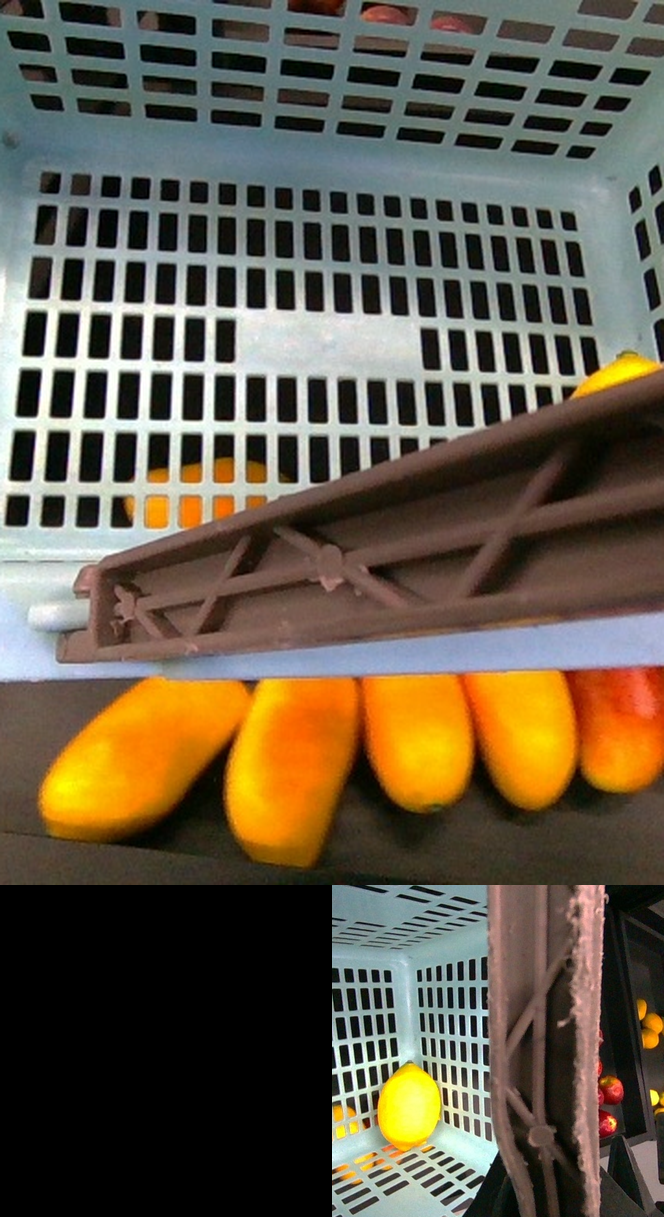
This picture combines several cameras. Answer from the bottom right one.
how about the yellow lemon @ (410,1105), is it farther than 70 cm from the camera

no

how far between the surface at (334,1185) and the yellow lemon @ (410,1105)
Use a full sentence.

A straight line from the surface at (334,1185) to the yellow lemon @ (410,1105) would be 9.9 cm long.

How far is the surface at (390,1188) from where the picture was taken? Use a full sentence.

In this image, the depth of the surface at (390,1188) is roughly 28.3 cm.

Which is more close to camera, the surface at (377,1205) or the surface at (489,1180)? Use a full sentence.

Between the surface at (377,1205) and the surface at (489,1180), the one that comes first in depth is the surface at (489,1180).

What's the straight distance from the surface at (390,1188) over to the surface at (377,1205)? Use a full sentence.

Taking depth into account, the surface at (390,1188) and the surface at (377,1205) are 2.1 cm apart.

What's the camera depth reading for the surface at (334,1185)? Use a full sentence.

In camera coordinates, the surface at (334,1185) has a depth of 29.1 cm.

